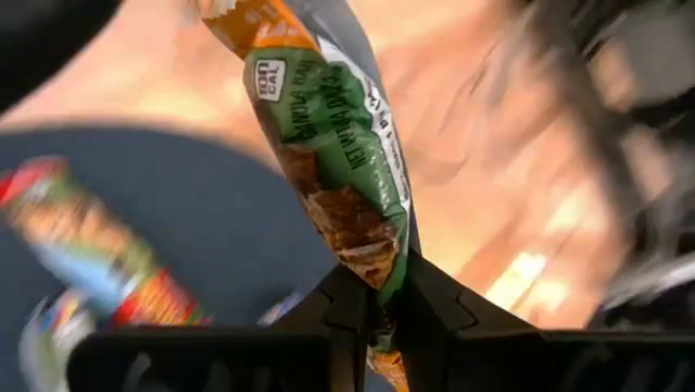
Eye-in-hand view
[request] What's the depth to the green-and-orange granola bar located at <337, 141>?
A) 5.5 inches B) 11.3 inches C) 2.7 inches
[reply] C
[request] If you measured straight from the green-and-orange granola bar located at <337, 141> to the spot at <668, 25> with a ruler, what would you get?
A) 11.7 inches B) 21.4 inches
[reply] B
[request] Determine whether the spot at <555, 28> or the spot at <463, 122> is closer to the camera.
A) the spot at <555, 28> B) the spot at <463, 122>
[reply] B
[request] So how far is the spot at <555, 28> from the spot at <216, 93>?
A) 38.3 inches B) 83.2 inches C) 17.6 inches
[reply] C
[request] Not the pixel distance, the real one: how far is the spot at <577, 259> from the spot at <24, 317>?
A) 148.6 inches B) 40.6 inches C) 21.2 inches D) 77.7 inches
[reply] C
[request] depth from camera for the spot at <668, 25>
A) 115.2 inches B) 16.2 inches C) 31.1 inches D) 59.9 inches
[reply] B
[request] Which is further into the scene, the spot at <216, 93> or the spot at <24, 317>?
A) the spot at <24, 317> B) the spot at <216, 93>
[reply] B
